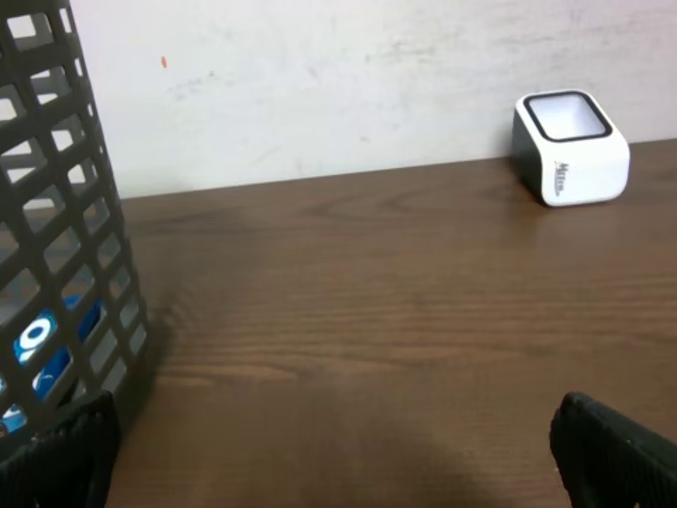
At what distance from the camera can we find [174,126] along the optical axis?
588 mm

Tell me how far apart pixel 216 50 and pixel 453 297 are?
40.0 cm

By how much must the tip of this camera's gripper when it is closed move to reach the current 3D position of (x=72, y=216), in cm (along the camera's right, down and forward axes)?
(-13.5, -5.3, 13.8)

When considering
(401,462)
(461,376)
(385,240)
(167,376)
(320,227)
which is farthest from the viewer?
(320,227)

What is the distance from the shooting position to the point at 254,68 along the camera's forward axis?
21.70 inches

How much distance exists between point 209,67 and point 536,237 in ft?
1.375

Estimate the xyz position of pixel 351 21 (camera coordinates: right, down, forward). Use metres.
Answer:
(0.015, -0.266, 0.523)

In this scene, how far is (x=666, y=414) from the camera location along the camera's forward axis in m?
0.267

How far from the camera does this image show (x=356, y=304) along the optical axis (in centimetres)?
38.2

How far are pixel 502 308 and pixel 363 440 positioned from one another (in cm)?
15.8

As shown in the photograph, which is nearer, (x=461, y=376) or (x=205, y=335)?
(x=461, y=376)

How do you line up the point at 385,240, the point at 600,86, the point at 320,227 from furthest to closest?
the point at 600,86, the point at 320,227, the point at 385,240

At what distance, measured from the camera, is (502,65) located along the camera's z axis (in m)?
0.542

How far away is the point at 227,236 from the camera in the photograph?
504mm

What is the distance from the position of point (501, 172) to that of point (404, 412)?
373 millimetres

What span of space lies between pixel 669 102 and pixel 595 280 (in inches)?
13.60

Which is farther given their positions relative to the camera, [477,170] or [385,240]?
[477,170]

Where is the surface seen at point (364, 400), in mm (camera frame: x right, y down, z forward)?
(17, 95, 299)

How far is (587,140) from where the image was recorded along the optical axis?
1.491 feet

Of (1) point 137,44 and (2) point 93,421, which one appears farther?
(1) point 137,44

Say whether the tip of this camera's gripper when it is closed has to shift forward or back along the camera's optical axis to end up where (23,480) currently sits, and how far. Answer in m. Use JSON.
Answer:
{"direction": "back", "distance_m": 0.027}

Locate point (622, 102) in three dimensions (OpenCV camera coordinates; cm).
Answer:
(35.1, -18.7, 56.6)

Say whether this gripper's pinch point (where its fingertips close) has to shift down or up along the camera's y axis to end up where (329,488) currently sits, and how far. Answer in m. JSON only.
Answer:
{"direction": "down", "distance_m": 0.095}

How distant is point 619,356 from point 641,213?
0.684 feet

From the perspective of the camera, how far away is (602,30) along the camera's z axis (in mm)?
521

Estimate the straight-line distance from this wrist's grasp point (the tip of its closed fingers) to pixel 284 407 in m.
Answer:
0.219

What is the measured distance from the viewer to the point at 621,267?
384mm
